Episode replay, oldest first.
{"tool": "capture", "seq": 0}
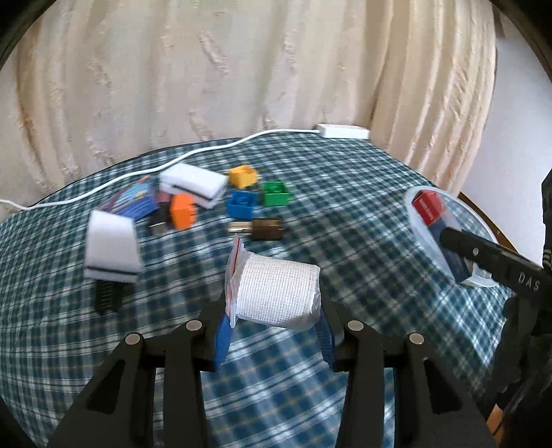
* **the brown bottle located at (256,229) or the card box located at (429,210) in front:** The card box.
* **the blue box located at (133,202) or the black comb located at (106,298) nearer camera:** The black comb.
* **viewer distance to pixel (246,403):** 118 millimeters.
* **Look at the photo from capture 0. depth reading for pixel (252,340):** 157 millimeters.
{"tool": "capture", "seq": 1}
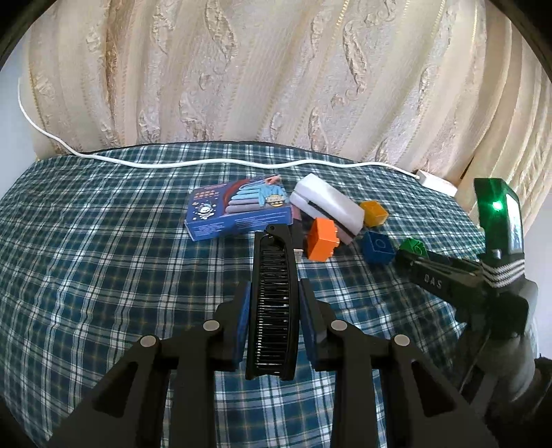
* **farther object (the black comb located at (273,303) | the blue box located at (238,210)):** The blue box.
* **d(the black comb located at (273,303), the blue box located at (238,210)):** 103 millimeters.
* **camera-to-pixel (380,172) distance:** 422 millimeters.
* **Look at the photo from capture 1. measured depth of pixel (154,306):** 141 millimeters.
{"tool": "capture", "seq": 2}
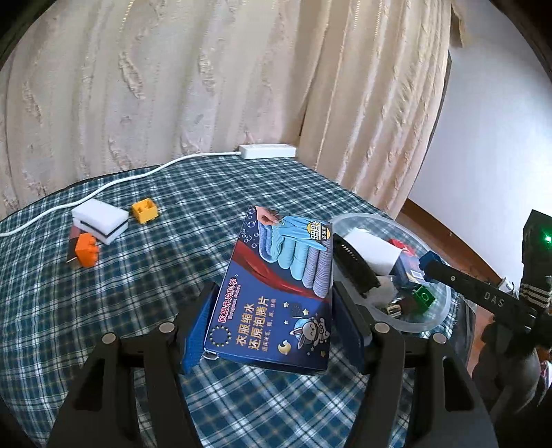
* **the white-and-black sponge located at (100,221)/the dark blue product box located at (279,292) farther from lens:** The white-and-black sponge.
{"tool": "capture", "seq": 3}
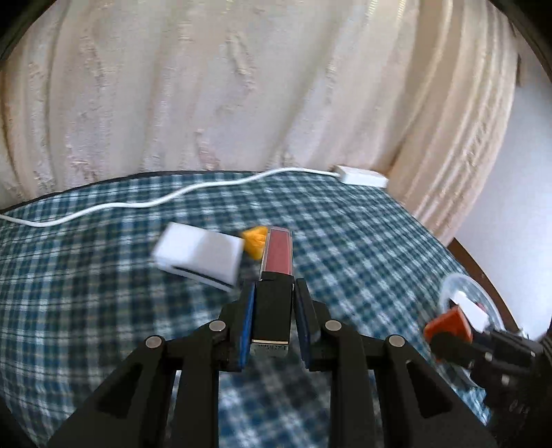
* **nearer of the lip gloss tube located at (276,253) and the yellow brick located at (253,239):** The lip gloss tube.
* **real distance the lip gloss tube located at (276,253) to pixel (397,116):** 527 millimeters.
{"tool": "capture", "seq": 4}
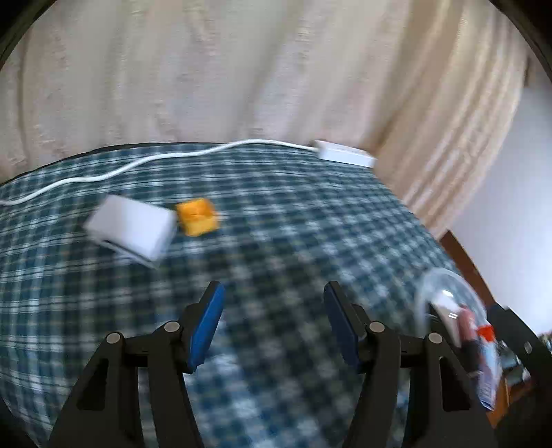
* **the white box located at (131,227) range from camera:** 157 millimeters.
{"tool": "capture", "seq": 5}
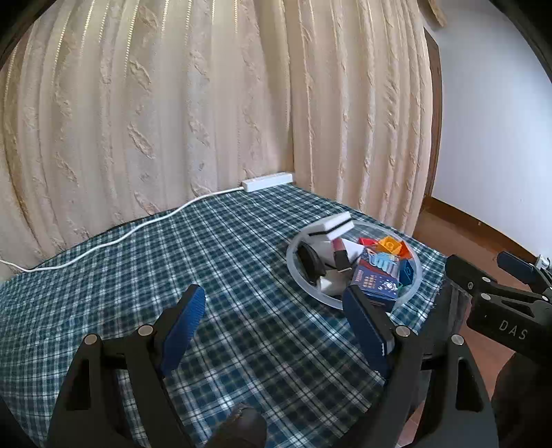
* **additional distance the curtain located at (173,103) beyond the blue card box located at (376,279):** 197 millimeters.
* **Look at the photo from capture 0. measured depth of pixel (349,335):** 69 millimeters.
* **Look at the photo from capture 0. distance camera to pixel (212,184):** 264 millimeters.
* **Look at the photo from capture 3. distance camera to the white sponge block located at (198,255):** 187 millimeters.
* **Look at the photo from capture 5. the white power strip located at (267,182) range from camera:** 678 millimeters.
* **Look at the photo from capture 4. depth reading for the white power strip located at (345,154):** 447 millimeters.
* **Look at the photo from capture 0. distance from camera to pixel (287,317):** 93 millimeters.
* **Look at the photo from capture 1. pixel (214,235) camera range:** 196 millimeters.
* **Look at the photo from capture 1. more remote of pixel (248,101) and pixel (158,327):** Pixel (248,101).
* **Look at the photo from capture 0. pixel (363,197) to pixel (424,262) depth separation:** 95 millimeters.
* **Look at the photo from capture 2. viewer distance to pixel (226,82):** 387 millimeters.
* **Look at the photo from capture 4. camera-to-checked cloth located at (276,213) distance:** 271 millimeters.
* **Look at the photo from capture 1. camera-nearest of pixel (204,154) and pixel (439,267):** Pixel (439,267).
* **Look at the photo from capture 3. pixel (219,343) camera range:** 73 millimeters.
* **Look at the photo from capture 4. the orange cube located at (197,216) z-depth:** 204 millimeters.
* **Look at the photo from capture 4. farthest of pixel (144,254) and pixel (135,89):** Pixel (135,89).
